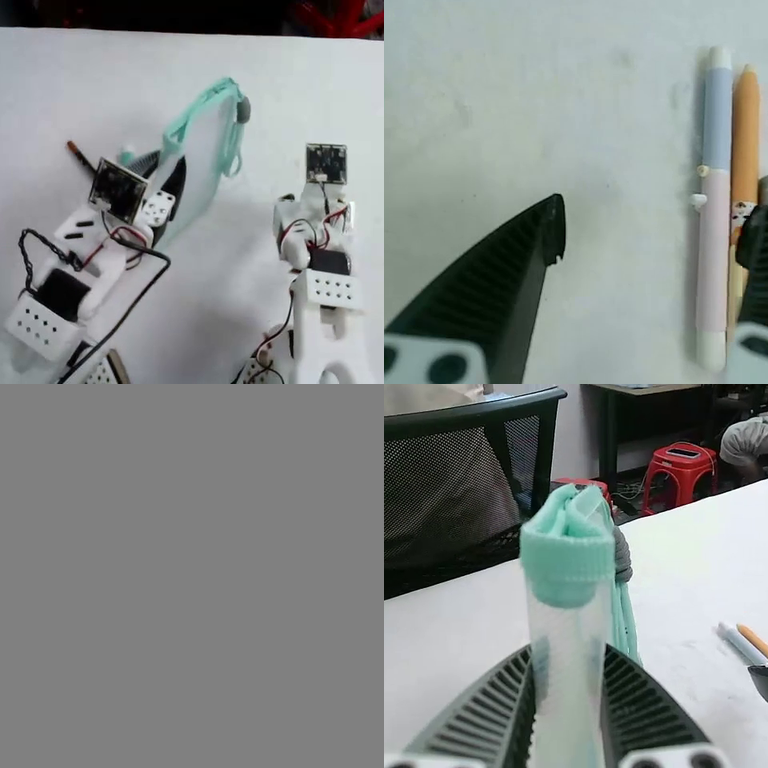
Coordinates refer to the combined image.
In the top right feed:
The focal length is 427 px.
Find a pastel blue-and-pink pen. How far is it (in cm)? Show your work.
Location: (710, 207)
Endpoints: (707, 369), (714, 48)
Size in the image = sqrt((714 - 707)**2 + (369 - 48)**2) = 321 px
Physical size ~ 14.8 cm
Distance = focal length * physical size / size in the image = 427 * 14.8 / 321 = 19.7 cm
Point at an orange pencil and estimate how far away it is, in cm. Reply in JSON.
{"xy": [745, 141], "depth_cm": 19.9}
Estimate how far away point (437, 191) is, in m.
0.198
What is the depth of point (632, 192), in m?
0.199
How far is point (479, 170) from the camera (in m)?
0.202
